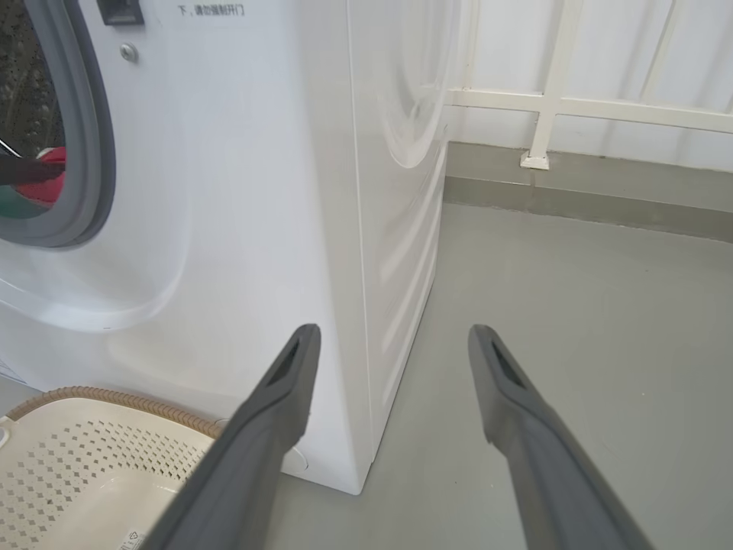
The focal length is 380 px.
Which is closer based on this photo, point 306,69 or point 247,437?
point 247,437

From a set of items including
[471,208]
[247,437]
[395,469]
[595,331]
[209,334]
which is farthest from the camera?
[471,208]

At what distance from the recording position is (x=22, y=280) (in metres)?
0.377

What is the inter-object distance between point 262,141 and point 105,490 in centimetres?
51.4

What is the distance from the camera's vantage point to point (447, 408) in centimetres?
52.9

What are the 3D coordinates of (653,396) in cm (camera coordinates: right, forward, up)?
(43.8, 53.0, -18.3)

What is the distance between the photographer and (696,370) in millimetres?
563

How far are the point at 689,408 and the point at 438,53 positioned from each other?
59.7cm

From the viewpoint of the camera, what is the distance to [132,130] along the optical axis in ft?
0.733

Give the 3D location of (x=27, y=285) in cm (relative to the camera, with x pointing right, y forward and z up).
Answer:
(-34.2, 37.9, -1.0)

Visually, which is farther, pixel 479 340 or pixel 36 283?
pixel 36 283

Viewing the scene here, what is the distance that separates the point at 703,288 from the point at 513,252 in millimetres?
387

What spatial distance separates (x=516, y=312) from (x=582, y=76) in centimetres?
70.9

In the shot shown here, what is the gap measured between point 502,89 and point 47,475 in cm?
120.9

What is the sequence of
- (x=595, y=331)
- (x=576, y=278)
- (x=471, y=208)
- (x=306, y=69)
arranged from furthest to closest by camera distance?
(x=471, y=208) > (x=576, y=278) > (x=595, y=331) > (x=306, y=69)

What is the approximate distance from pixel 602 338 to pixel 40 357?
82.6 centimetres

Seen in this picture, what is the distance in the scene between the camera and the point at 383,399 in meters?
0.442

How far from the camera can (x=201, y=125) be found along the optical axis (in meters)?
0.184

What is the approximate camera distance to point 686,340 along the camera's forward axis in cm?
61.5

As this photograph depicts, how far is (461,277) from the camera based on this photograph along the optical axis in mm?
775

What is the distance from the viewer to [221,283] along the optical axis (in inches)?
9.82

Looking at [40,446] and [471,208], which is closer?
[40,446]

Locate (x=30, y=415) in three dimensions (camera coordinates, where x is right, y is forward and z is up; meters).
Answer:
(-0.361, 0.391, -0.150)
